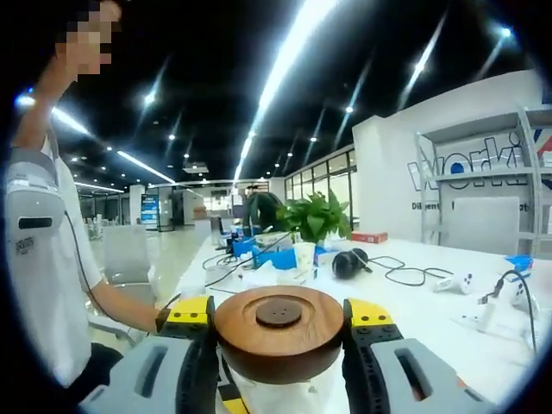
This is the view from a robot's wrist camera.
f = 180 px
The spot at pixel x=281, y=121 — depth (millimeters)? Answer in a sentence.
The distance between the lens and the spot at pixel x=281, y=121 is 3221 millimetres.

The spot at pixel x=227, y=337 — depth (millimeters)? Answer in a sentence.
The distance between the lens and the spot at pixel x=227, y=337 is 69 millimetres.

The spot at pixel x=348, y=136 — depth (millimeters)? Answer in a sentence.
The distance between the lens and the spot at pixel x=348, y=136 is 3764 millimetres.

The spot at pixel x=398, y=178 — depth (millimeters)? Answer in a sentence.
The distance between the lens and the spot at pixel x=398, y=178 is 2529 millimetres.

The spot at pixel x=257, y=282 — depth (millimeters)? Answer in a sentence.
The distance between the lens and the spot at pixel x=257, y=282 is 518 millimetres.

